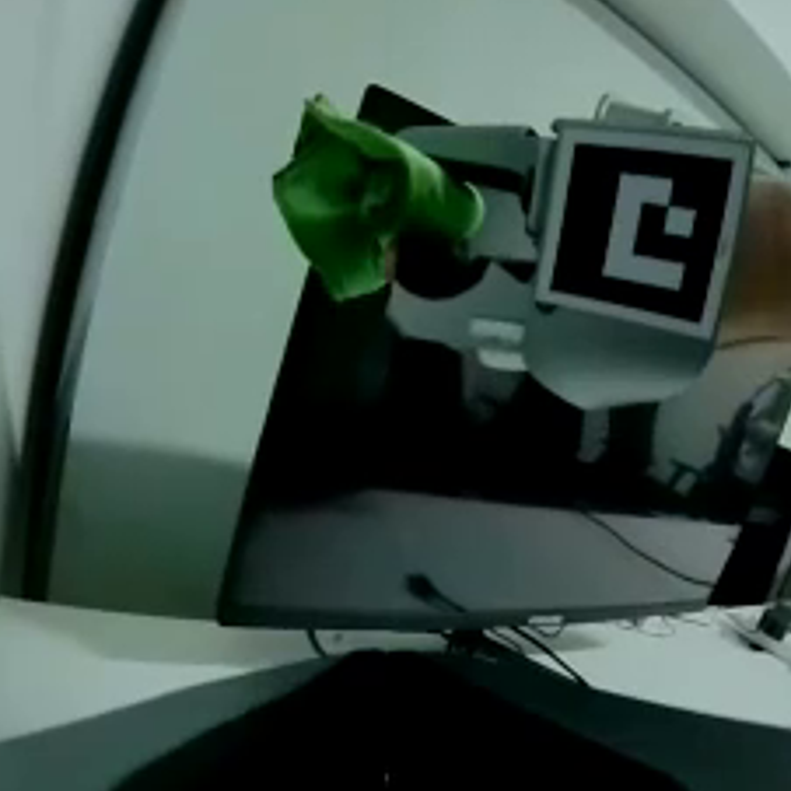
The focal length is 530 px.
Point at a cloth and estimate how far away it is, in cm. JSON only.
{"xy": [358, 201], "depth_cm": 20.7}
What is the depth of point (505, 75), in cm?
69.8
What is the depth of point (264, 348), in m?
0.63
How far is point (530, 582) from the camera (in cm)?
45.5
